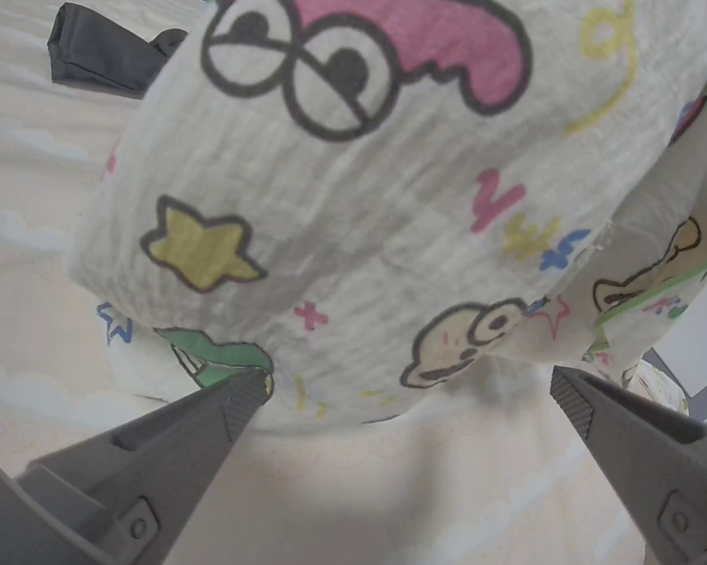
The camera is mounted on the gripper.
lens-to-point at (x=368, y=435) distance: 151 mm
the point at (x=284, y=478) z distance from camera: 120 mm
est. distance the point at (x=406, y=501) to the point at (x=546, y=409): 166 mm
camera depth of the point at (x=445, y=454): 161 mm
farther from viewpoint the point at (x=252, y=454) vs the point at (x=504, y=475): the point at (x=504, y=475)
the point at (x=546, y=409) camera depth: 225 mm
